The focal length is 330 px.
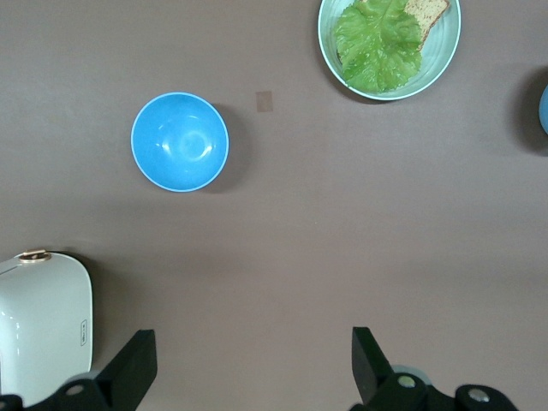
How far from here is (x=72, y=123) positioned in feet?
1.659

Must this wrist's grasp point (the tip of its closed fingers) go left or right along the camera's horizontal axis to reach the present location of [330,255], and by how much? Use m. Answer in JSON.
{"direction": "right", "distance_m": 0.096}

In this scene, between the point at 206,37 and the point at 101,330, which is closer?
the point at 206,37

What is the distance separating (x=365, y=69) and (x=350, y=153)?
12.0 centimetres

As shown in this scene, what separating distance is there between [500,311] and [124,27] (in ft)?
2.432

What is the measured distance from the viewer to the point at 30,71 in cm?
49.4

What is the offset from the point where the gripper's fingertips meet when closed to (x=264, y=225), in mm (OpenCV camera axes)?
(-10, -36, 364)

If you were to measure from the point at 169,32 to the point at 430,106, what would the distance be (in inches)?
15.87

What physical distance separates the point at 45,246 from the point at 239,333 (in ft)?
1.139

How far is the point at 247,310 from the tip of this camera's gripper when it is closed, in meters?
0.402

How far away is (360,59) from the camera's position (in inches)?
18.07

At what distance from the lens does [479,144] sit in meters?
0.506

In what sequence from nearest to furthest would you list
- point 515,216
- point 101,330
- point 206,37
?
point 206,37 < point 515,216 < point 101,330

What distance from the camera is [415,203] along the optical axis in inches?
20.50

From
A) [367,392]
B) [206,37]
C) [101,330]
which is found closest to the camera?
[367,392]

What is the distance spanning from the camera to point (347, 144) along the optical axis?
0.507 m

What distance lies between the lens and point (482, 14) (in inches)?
18.80

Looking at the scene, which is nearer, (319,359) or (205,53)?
(205,53)

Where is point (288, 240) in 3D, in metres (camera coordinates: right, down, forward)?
(0.020, 0.049, 0.531)

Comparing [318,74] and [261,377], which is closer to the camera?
[318,74]

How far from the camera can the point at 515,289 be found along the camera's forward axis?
0.541m

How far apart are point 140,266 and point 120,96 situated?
0.881ft

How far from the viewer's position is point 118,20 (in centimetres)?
48.2

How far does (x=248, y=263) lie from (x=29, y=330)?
0.982 feet

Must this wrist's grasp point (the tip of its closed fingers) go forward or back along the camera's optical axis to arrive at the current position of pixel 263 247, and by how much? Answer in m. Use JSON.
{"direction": "forward", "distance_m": 0.369}

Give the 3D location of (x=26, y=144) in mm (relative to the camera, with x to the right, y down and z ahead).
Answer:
(-389, -101, 510)

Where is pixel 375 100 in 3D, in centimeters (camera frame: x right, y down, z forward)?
(14.8, -16.3, 49.7)
